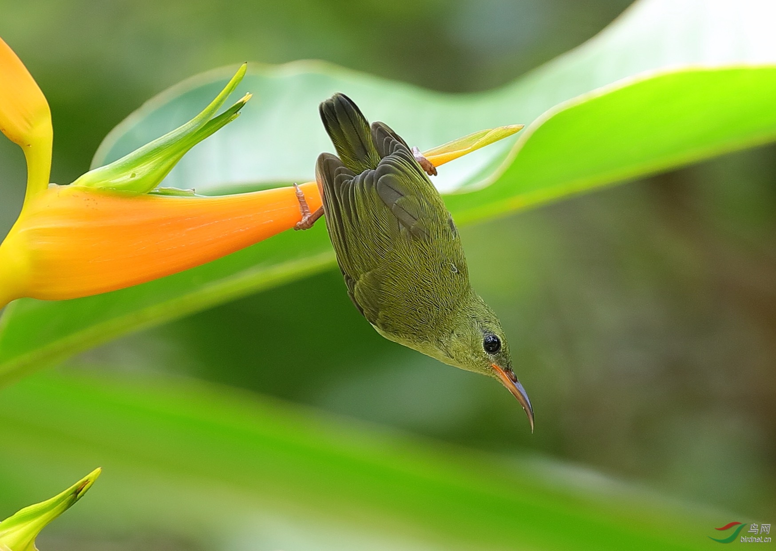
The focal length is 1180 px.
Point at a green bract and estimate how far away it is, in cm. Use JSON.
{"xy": [165, 147], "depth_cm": 30.5}
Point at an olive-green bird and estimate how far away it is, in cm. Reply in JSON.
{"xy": [403, 247], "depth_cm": 30.4}
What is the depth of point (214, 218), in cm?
29.6
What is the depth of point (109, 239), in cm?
30.4
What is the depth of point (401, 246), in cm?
30.4
